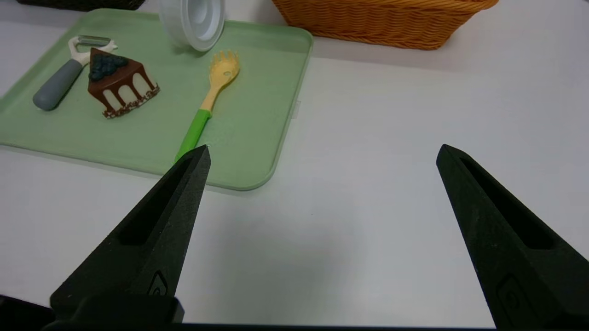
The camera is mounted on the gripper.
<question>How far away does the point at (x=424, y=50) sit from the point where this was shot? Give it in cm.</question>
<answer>41.3 cm.</answer>
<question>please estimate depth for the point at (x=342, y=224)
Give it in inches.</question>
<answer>11.5 in.</answer>
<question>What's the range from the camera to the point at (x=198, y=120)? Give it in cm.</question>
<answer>34.8 cm.</answer>
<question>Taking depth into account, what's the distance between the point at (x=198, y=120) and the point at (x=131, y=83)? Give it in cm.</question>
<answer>9.6 cm.</answer>
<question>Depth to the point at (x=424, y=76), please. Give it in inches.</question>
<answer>15.3 in.</answer>
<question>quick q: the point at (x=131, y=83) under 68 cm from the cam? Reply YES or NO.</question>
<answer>YES.</answer>
